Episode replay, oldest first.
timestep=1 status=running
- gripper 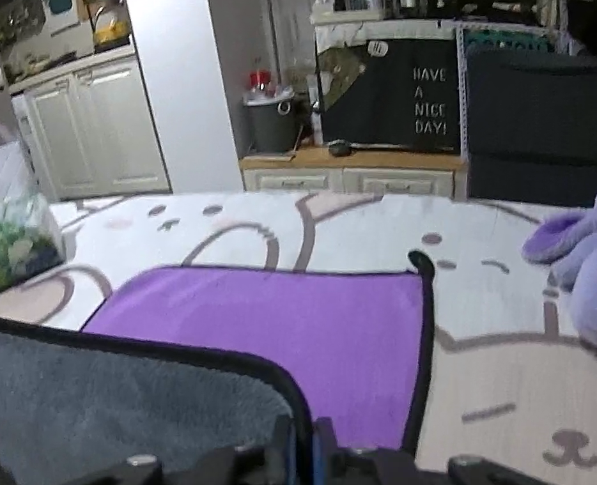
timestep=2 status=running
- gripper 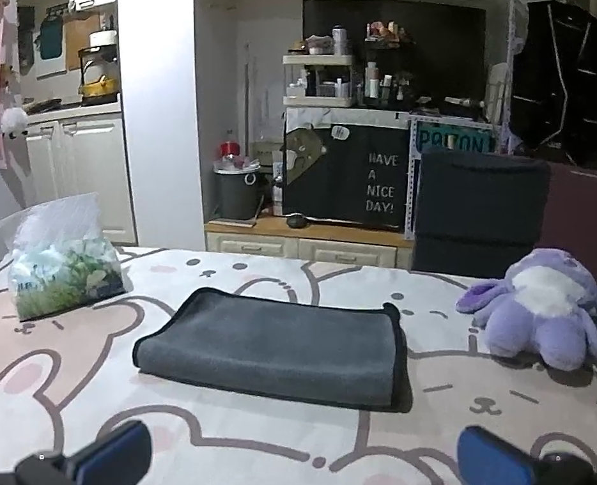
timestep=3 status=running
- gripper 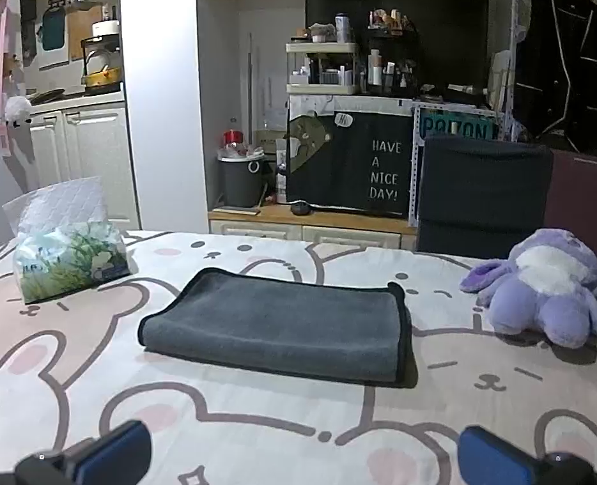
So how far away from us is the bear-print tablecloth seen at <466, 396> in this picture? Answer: The depth is 0.44 m.
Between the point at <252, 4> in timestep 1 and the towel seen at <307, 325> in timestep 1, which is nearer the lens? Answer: The closer one is the towel seen at <307, 325> in timestep 1.
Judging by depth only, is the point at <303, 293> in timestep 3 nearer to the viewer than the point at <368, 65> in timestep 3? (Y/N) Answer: Y
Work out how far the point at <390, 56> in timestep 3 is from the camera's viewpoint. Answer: Roughly 2.14 m from the viewpoint.
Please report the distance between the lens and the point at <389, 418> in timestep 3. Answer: About 0.42 m from the camera.
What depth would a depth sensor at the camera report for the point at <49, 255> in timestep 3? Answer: 0.62 m.
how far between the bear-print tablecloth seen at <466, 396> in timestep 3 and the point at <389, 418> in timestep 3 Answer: Somewhere around 0.09 m.
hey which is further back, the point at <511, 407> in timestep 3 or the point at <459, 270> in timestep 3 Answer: That's the point at <459, 270> in timestep 3.
